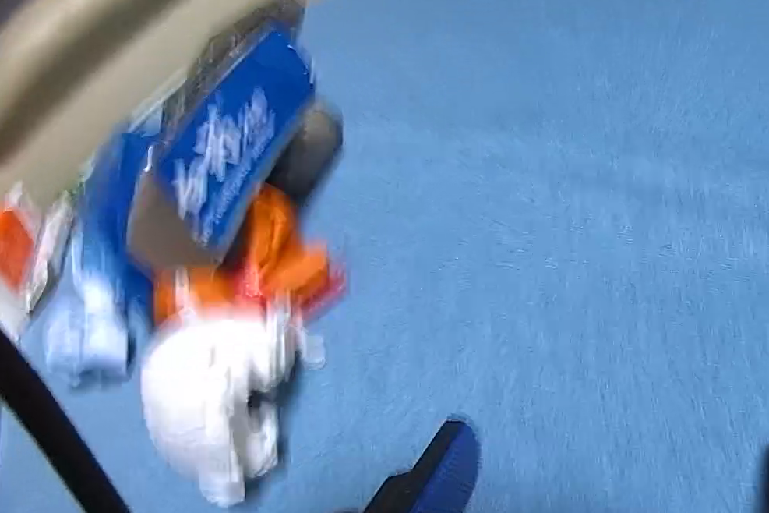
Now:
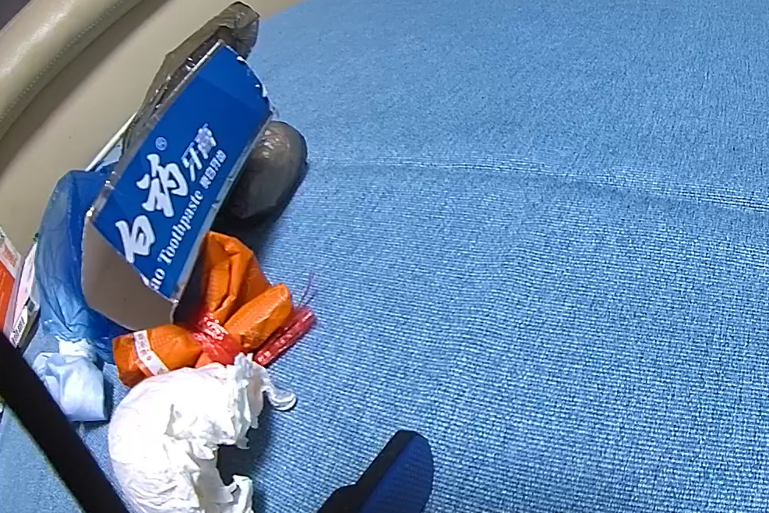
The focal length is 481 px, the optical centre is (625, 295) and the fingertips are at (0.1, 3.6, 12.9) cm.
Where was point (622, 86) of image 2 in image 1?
[640, 88]
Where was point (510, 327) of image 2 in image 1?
[532, 304]
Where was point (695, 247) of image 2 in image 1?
[702, 239]
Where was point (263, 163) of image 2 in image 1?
[304, 145]
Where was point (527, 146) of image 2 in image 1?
[550, 137]
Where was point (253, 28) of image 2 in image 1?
[299, 16]
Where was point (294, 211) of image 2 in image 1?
[330, 191]
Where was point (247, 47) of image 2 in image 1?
[294, 33]
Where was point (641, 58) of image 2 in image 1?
[659, 62]
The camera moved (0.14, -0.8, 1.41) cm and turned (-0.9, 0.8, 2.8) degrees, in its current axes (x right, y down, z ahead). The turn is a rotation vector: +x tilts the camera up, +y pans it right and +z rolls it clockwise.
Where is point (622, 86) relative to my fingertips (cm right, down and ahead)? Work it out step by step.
Same point in image 1: (640, 88)
Lens distortion: small
Corrected for the turn = (640, 88) rotated by (0.9, -0.8, -2.8) degrees = (623, 79)
Parallax in y = 79 - 86 = -7 px, too small to triangulate
Depth by eye ≈ 21.6 cm
Right of the camera ≈ -0.1 cm
Down from the camera ≈ -10.0 cm
Offset = (right, down, depth) - fingertips = (-0.1, -10.0, 21.6) - (0.1, 3.6, 12.9) = (-0.2, -13.6, 8.7) cm
Between the fingers? no
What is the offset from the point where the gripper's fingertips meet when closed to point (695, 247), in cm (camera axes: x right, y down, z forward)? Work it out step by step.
Same point in image 1: (702, 239)
Lens distortion: small
Corrected for the turn = (702, 239) rotated by (0.9, -0.8, -2.8) degrees = (692, 228)
Parallax in y = 228 - 247 = -19 px
Pixels from centre = 228 - 295 = -67 px
Depth = (focal length · move down - pixels from centre · move ahead) / parallax = (481 · (-0.8) - (-67) · 1.41) / (-19) = (-384.8 - (-94.47)) / (-19) = -290.33 / (-19) = 15.3 cm
Right of the camera = (x - centre x) · depth / focal length = (695 - 625) · 15.3 / 481 = 2.2 cm
Down from the camera = (y - centre y) · depth / focal length = (247 - 295) · 15.3 / 481 = -1.5 cm
Offset = (right, down, depth) - fingertips = (2.2, -1.5, 15.3) - (0.1, 3.6, 12.9) = (2.1, -5.1, 2.4) cm
Between the fingers? no
